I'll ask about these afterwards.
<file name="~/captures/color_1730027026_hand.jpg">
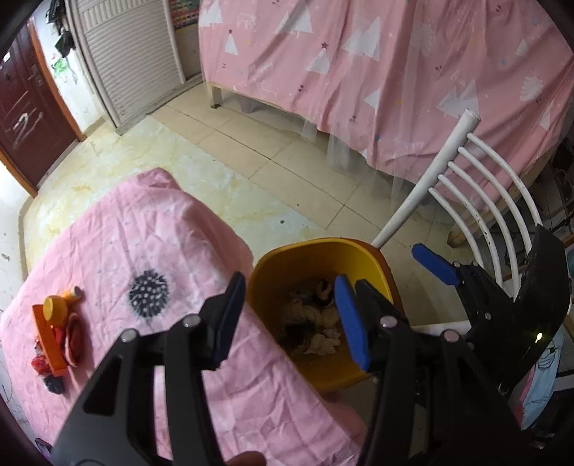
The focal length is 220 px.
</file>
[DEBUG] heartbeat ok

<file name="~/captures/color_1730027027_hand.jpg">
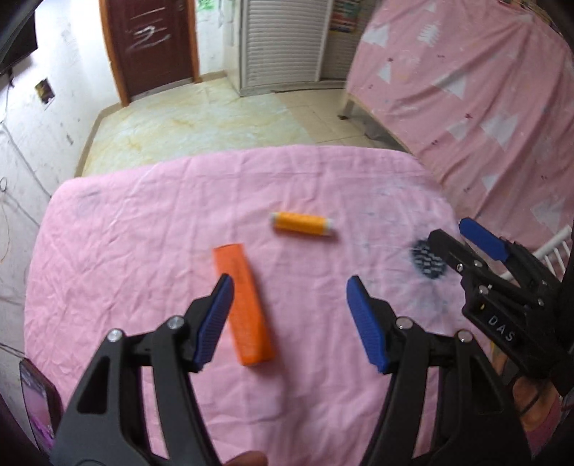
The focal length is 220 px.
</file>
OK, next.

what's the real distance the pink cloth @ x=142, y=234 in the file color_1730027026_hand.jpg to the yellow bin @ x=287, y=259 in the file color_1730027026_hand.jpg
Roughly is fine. Approximately 9 inches.
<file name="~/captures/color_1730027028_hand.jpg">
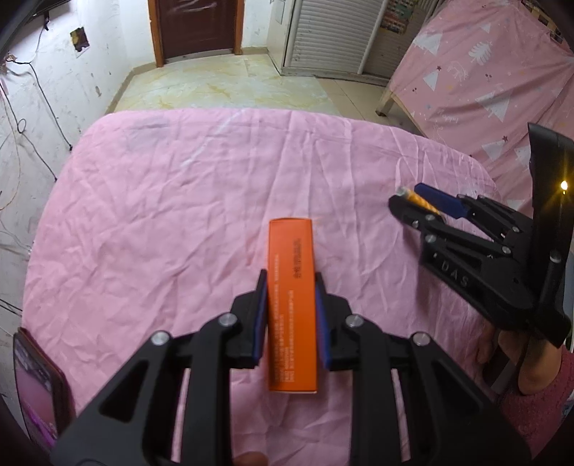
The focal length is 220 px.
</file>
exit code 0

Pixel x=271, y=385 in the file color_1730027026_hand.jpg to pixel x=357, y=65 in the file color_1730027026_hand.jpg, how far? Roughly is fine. Approximately 43 inches.
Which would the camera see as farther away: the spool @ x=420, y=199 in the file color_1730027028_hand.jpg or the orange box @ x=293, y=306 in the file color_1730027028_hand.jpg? The spool.
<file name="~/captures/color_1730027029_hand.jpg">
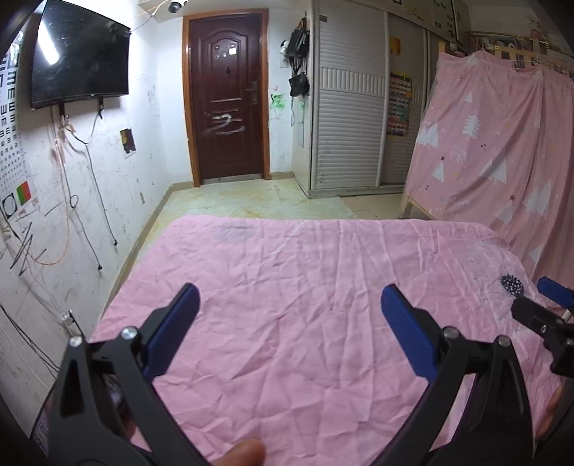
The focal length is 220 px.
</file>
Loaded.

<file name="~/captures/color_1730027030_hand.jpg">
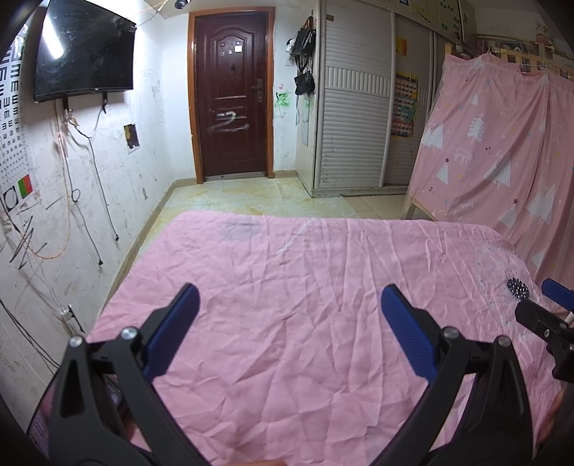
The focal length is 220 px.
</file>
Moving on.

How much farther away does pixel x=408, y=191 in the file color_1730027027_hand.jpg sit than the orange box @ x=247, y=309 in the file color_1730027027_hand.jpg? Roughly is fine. Approximately 4 inches.
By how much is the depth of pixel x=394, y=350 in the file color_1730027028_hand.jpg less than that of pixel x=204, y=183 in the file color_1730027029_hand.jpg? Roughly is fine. 93 inches.
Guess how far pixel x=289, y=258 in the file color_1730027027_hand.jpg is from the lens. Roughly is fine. Approximately 8 inches.
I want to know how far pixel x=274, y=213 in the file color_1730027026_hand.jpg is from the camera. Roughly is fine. Approximately 43 inches.
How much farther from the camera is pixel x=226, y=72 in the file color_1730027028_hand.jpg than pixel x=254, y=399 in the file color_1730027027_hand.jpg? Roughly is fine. 54 inches.
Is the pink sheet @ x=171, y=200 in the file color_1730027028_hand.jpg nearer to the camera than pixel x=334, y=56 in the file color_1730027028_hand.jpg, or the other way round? The pink sheet @ x=171, y=200 in the file color_1730027028_hand.jpg.
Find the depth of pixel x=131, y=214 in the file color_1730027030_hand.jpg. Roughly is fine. Approximately 51 inches.
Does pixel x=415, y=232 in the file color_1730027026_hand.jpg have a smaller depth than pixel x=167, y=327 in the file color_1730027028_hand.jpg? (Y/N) N.
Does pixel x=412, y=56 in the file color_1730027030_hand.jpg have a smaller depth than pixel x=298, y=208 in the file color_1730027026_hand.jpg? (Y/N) N.
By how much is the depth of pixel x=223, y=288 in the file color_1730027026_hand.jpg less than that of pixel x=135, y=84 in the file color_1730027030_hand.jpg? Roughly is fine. 36 inches.
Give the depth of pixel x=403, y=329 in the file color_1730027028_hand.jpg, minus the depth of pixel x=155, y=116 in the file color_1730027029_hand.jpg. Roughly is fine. -62 inches.
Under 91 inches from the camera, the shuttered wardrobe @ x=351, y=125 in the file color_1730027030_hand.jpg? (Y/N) Y.
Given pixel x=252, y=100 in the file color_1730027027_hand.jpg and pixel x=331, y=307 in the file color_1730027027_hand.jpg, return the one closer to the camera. Pixel x=331, y=307 in the file color_1730027027_hand.jpg.
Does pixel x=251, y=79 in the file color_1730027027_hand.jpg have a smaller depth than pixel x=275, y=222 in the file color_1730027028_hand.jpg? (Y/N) N.
